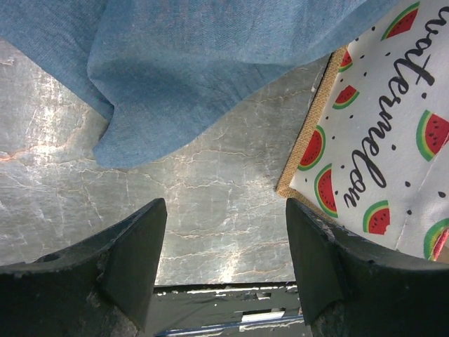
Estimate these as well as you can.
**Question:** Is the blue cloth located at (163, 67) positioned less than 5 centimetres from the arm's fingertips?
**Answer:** No.

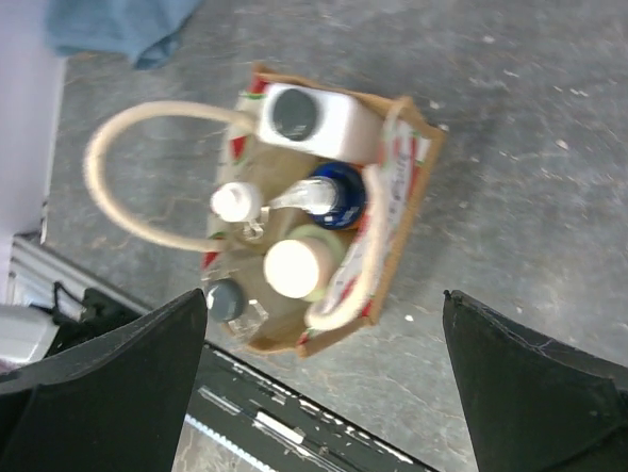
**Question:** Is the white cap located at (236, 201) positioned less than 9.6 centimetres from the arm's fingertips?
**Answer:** No.

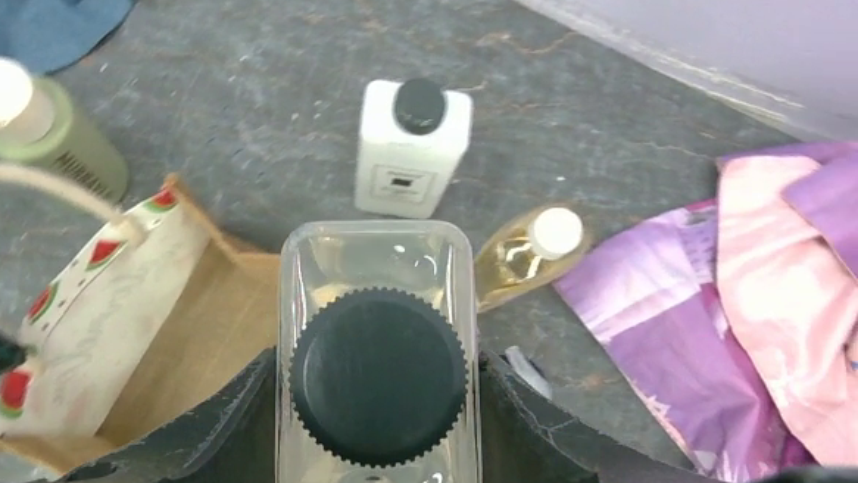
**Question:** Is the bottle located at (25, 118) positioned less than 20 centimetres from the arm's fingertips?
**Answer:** No.

